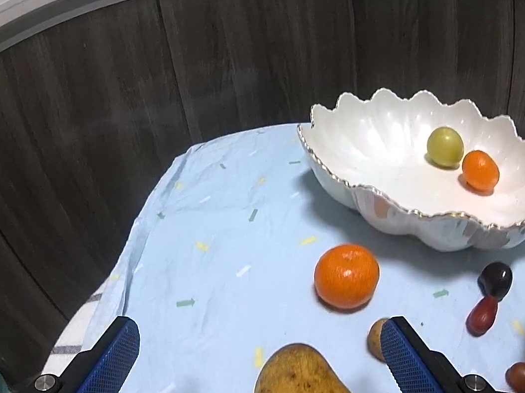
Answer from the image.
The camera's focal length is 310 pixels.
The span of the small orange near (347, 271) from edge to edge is 4.3 cm.
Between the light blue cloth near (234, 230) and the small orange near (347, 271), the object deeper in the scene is the light blue cloth.
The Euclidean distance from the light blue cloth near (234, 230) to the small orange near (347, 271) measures 12.4 cm.
